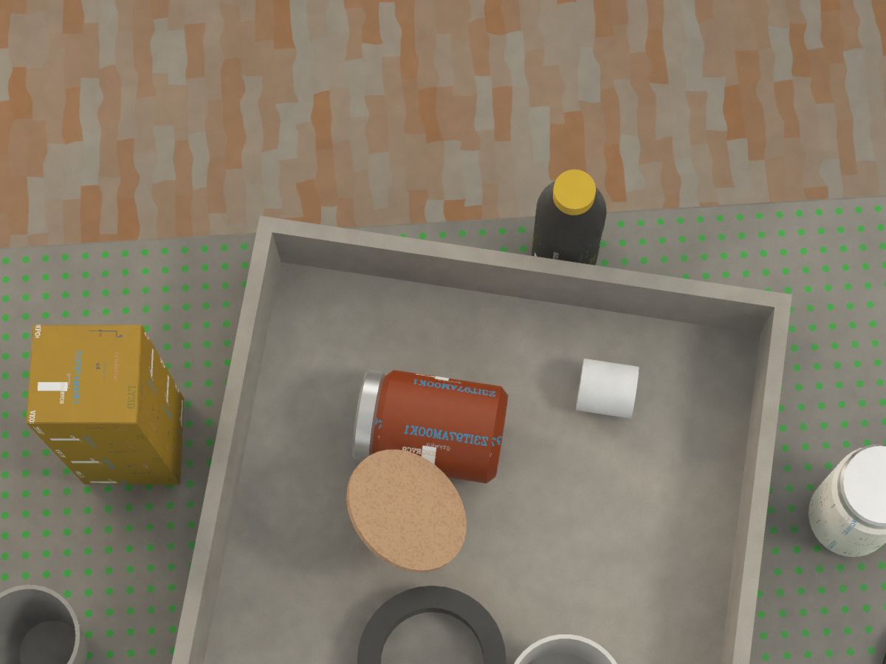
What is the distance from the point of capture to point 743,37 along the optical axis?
8.408ft

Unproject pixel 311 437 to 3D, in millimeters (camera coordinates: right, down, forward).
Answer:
(-100, 81, 1478)

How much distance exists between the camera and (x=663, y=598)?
56.74 inches

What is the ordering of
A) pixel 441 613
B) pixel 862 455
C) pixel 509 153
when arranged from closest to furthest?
pixel 862 455 → pixel 441 613 → pixel 509 153

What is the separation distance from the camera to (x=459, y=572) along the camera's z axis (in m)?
1.448

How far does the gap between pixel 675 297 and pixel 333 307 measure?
266 millimetres

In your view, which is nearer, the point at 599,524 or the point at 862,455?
the point at 862,455

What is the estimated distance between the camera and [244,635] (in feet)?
4.714

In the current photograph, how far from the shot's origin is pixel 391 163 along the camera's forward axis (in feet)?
8.265

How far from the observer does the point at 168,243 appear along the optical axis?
60.04 inches

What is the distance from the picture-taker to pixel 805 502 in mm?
1463

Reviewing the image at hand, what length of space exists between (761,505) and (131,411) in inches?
17.82

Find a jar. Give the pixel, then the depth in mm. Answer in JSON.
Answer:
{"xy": [432, 421], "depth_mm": 1406}

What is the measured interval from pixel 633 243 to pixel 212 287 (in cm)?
33.2

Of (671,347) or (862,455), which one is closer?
(862,455)

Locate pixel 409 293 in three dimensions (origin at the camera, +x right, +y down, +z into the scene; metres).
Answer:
(-0.026, -0.030, 1.509)

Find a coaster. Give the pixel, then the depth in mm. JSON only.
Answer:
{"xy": [406, 510], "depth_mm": 1380}

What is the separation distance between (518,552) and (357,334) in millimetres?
210

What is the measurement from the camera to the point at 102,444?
1337 mm
